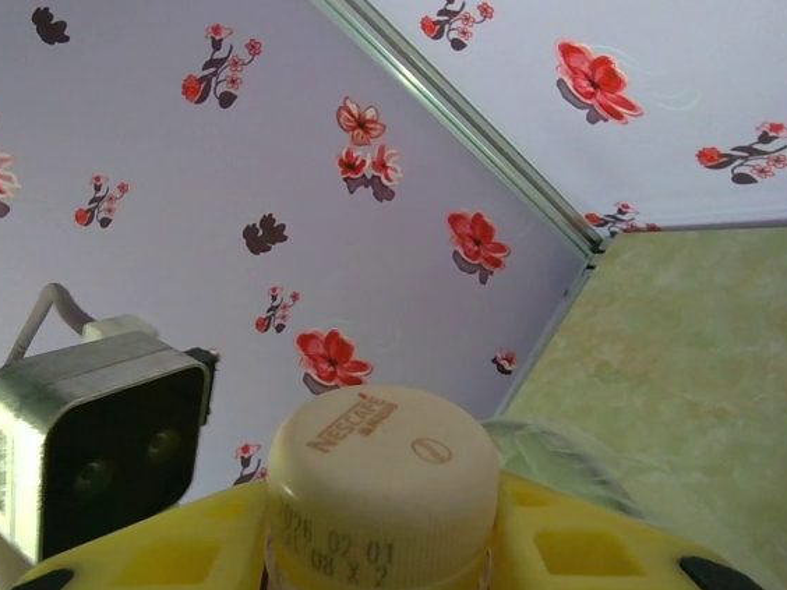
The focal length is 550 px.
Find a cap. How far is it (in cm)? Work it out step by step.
Location: (383, 479)
Opposite edges: (268, 504), (496, 504)
Size in pixels = 496 − 268 = 228 px
True size ≈ 3.2 cm
Depth = focal length × true size / size in pixels = 550 × 3.2 / 228 = 7.7 cm
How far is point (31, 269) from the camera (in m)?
0.602
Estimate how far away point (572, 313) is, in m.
0.760
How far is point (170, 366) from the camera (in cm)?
13.3
